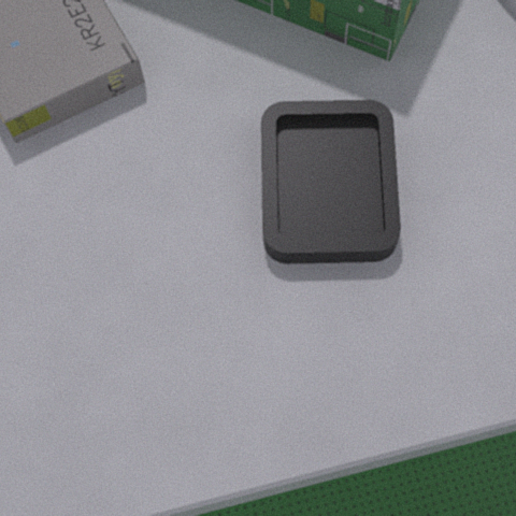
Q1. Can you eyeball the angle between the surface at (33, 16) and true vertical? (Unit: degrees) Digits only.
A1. 90

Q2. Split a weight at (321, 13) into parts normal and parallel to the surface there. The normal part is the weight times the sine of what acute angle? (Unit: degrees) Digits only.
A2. 0

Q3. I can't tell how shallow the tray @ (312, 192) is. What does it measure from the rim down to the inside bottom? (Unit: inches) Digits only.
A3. 0.3

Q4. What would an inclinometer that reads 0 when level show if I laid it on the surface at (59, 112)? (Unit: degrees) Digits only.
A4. 90

